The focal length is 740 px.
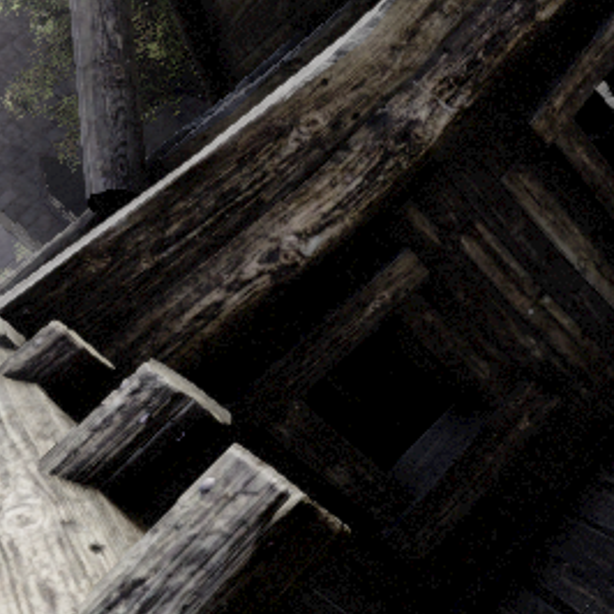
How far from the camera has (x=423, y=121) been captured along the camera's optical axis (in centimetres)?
406

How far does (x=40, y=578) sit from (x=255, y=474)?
1.76 feet

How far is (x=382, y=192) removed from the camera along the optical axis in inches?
159

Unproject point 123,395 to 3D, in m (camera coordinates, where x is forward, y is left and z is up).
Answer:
(2.24, 0.50, -0.26)

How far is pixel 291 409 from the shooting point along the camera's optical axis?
13.2 feet

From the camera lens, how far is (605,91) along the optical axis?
10.1 m

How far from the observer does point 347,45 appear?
408 cm

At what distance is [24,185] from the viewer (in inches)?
997

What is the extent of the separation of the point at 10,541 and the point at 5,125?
2536 centimetres

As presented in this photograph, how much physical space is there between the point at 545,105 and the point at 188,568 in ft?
12.0

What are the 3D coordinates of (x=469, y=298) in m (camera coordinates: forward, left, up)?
(4.35, -1.00, 0.04)

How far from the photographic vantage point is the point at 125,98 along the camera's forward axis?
6209 millimetres

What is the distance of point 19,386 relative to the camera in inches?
120

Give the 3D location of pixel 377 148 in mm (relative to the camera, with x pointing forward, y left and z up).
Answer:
(4013, -404, 842)

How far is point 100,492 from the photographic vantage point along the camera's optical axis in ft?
7.05
